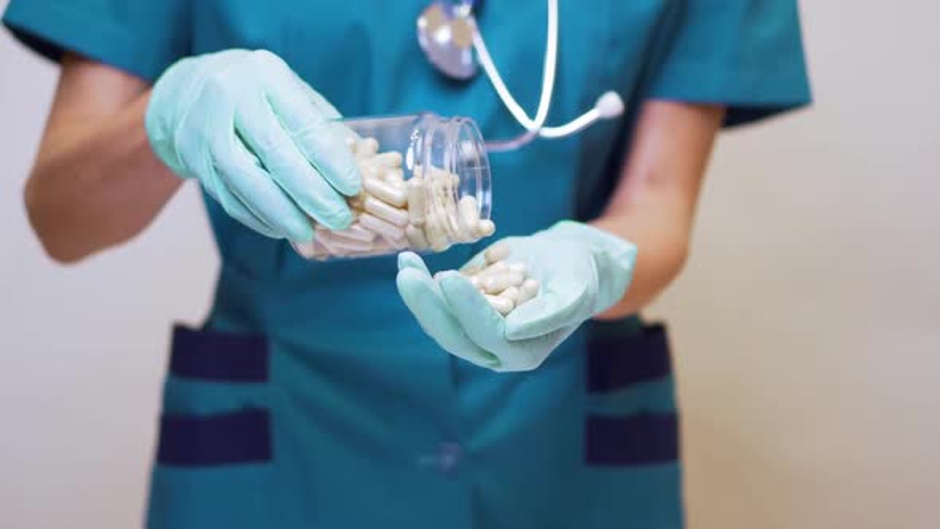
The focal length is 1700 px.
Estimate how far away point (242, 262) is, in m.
1.058
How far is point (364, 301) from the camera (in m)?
1.033
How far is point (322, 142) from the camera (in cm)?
86.7
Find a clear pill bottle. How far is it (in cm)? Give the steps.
Location: (411, 188)
Edge pixels: (305, 257), (481, 142)
Size in pixels = sqrt((481 - 305)**2 + (257 - 142)**2) = 210 px
Physical size ~ 11.1 cm
Distance from the camera = focal length * physical size / size in pixels = 1700 * 11.1 / 210 = 89.9 cm
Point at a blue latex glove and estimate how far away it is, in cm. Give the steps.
Location: (536, 322)
Edge pixels: (421, 325), (633, 265)
Size in pixels = sqrt((633 - 421)**2 + (325 - 265)**2) = 220 px
Physical size ~ 11.5 cm
Distance from the camera = focal length * physical size / size in pixels = 1700 * 11.5 / 220 = 88.9 cm
